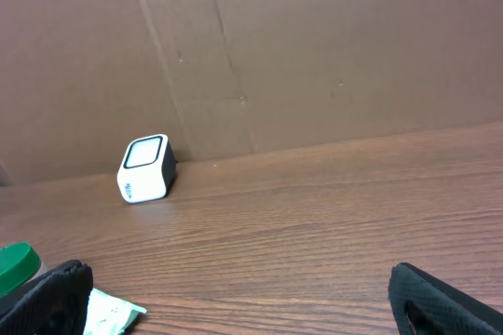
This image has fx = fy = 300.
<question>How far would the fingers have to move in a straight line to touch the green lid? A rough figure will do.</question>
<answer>14 inches.</answer>
